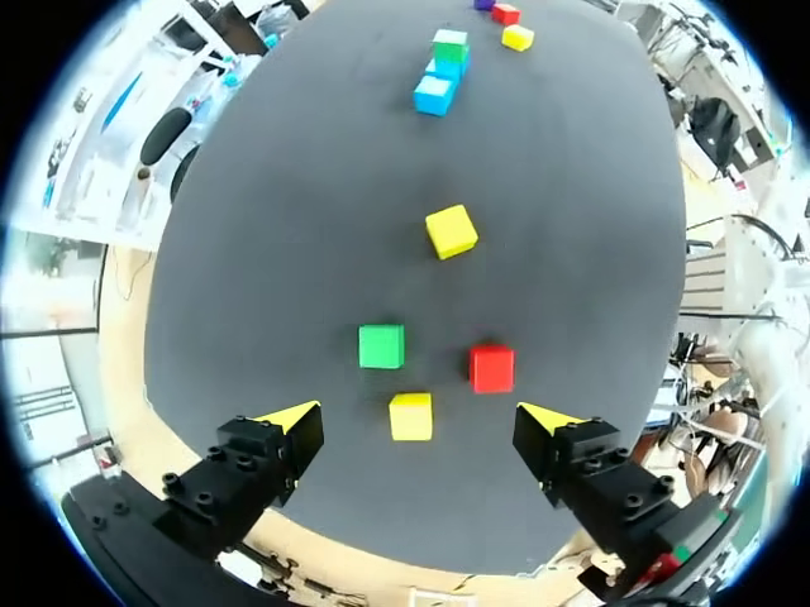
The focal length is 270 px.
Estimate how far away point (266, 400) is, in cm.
23.0
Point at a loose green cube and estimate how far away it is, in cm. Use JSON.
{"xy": [382, 344], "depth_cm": 19.1}
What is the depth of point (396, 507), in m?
0.220
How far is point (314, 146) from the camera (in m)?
0.226
